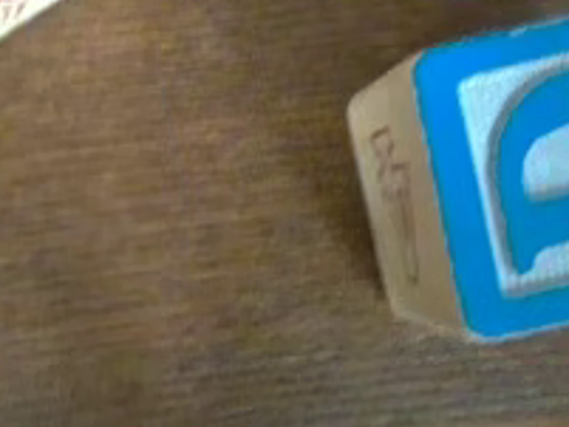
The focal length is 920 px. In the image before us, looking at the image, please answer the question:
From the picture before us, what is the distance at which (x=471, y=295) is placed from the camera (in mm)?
97

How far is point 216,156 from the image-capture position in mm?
123

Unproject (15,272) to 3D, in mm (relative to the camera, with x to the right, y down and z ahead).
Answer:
(-36, 8, 119)

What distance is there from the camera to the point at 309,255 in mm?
124

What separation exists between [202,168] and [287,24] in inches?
0.85

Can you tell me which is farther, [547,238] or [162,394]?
[162,394]

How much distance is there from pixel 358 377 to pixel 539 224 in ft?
0.12

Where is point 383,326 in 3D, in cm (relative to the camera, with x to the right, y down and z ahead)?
(1.3, 1.5, 12.6)

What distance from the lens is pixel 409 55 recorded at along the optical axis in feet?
0.42

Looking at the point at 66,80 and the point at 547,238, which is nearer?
the point at 547,238

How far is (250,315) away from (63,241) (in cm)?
2.7

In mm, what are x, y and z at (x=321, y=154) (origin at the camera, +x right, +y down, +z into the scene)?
(4, -8, 125)

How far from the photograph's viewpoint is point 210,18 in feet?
0.41

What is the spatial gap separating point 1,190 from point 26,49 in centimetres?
1.9

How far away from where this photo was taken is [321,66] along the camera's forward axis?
0.12 m

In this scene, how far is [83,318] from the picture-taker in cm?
12.0

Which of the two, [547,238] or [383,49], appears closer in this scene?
[547,238]

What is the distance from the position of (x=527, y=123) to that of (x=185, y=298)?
4.9cm

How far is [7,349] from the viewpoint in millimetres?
119

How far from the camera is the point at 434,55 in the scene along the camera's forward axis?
9.6cm

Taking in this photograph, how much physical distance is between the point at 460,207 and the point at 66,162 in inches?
2.07
